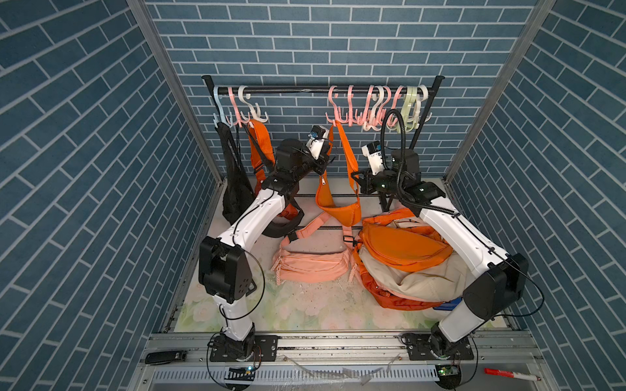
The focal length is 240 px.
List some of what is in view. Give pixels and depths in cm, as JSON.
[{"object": "beige bag", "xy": [445, 281], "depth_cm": 68.9}, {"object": "black bag", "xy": [240, 189], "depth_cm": 87.5}, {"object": "black clothes rack", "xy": [213, 89], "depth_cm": 63.8}, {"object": "white hook", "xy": [253, 114], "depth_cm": 72.8}, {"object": "white hook right end", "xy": [422, 92], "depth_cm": 65.5}]
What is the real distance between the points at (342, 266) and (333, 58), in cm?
73.2
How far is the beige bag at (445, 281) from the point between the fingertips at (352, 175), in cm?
41.7
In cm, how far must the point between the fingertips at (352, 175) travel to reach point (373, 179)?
10.2
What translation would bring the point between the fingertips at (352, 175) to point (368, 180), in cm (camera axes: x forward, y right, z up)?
-9.8, 3.5, -2.4
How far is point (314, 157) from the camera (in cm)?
71.2
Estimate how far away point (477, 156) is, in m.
1.050
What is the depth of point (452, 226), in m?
0.511
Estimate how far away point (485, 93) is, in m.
0.936
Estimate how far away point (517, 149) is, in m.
0.829
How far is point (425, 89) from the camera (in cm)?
65.5
